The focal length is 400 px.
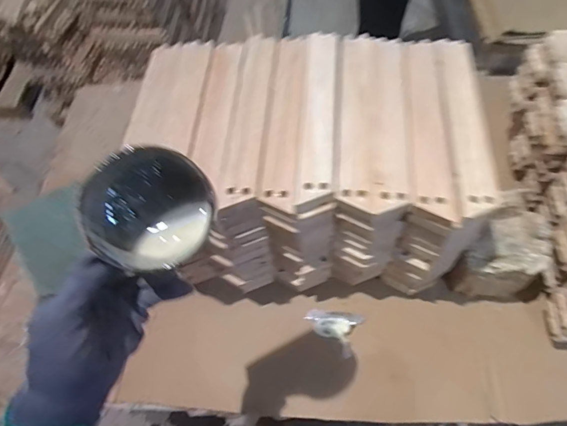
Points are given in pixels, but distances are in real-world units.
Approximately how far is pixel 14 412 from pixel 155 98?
1.326 ft

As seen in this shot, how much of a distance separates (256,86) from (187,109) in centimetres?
9.8

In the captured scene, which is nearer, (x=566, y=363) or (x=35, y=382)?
(x=35, y=382)

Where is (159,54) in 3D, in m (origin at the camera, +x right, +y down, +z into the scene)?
(-0.181, -0.233, 0.603)

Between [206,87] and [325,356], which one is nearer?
[206,87]

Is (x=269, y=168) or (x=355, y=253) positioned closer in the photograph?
(x=269, y=168)

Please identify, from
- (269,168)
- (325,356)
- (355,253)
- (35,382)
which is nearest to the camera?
(35,382)

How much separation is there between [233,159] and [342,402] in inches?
15.95

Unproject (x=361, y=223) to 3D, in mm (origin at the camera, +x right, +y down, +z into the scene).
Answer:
(97, 13, 486)

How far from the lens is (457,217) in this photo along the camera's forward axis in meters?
0.43

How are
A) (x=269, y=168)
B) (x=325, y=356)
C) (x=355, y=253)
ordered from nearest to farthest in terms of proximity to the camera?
(x=269, y=168) < (x=355, y=253) < (x=325, y=356)

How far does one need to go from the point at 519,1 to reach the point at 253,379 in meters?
0.93

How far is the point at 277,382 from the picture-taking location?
62.7 centimetres

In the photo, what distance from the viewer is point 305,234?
0.52 m

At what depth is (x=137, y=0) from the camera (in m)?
1.50

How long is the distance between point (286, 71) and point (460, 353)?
0.51 metres

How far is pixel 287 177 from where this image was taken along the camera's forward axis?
479 millimetres

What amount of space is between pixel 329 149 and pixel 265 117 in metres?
0.10

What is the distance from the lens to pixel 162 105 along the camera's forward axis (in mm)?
559

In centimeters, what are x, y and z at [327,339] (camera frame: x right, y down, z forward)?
(7.3, 20.5, 63.8)

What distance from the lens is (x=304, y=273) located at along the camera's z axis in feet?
1.94

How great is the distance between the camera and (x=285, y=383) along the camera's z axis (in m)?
0.63

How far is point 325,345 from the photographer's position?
638 millimetres
